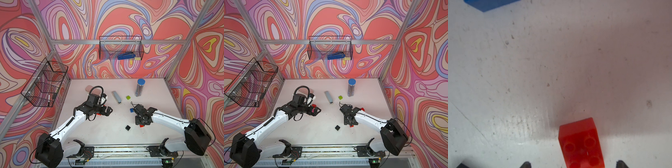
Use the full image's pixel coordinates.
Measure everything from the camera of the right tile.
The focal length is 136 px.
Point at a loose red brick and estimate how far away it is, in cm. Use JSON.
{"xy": [580, 146], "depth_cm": 10.9}
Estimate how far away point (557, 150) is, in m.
0.134
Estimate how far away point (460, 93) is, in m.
0.116
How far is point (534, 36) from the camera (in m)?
0.109
